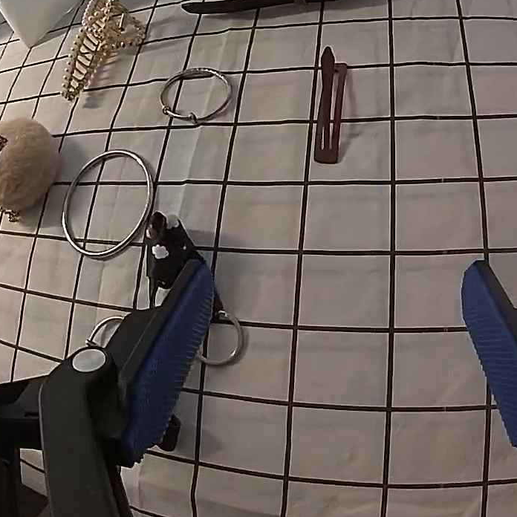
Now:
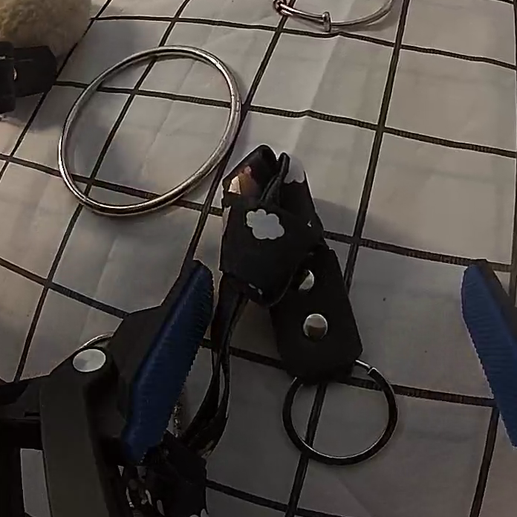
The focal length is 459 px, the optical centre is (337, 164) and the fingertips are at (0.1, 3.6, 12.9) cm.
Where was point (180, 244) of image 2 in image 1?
[136, 265]
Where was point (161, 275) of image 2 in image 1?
[128, 283]
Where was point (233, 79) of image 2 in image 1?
[147, 166]
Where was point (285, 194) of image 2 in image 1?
[168, 234]
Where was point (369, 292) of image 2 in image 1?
[224, 276]
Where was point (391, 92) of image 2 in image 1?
[231, 158]
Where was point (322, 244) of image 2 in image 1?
[195, 254]
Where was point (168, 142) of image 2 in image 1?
[119, 211]
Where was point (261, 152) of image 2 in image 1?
[156, 216]
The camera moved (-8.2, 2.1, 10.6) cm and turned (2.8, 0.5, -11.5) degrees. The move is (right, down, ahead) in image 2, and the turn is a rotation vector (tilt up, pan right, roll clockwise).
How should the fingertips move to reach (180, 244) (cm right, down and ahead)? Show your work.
In image 1: (136, 265)
Lens distortion: too large to triangulate
Estimated depth ≈ 13.0 cm
Right of the camera ≈ -4.7 cm
Down from the camera ≈ 2.4 cm
Offset = (right, down, depth) − fingertips = (-4.7, 2.4, 13.0) − (0.1, 3.6, 12.9) = (-4.8, -1.2, 0.1) cm
Between the fingers? maybe
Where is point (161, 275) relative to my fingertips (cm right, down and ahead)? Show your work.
In image 1: (128, 283)
Lens distortion: too large to triangulate
Estimated depth ≈ 12.5 cm
Right of the camera ≈ -5.2 cm
Down from the camera ≈ 3.2 cm
Offset = (right, down, depth) − fingertips = (-5.2, 3.2, 12.5) − (0.1, 3.6, 12.9) = (-5.3, -0.4, -0.4) cm
Between the fingers? no
